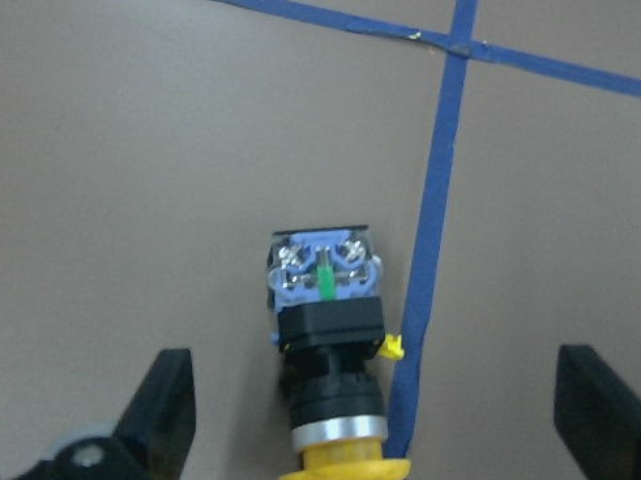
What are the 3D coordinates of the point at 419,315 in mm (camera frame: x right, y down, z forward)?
(36, 27, 221)

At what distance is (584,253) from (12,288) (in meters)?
0.210

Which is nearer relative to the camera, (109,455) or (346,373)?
(109,455)

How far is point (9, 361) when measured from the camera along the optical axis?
0.669ft

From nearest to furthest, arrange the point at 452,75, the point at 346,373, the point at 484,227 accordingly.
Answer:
the point at 346,373
the point at 484,227
the point at 452,75

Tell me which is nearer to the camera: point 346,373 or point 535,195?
point 346,373

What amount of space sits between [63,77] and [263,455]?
6.52 inches

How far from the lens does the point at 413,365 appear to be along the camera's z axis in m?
0.215

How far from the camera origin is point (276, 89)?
251 millimetres

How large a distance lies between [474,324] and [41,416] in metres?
0.149

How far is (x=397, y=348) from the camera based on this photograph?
196 millimetres

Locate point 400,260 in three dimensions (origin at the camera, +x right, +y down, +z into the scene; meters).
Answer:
(0.030, 0.008, 0.228)

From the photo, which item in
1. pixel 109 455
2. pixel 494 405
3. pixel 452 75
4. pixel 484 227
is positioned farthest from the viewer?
pixel 452 75

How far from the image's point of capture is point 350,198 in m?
0.236

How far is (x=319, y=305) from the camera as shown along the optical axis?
189mm

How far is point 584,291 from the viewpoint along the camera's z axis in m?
0.229

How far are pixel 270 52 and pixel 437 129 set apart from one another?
0.078 metres

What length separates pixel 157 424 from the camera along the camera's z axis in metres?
0.118

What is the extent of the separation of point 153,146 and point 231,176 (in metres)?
0.033

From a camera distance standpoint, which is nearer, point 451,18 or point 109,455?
point 109,455

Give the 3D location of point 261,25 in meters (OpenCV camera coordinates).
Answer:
(-0.025, -0.093, 0.262)

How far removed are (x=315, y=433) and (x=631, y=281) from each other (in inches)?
5.44

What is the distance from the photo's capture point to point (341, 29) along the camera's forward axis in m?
0.264
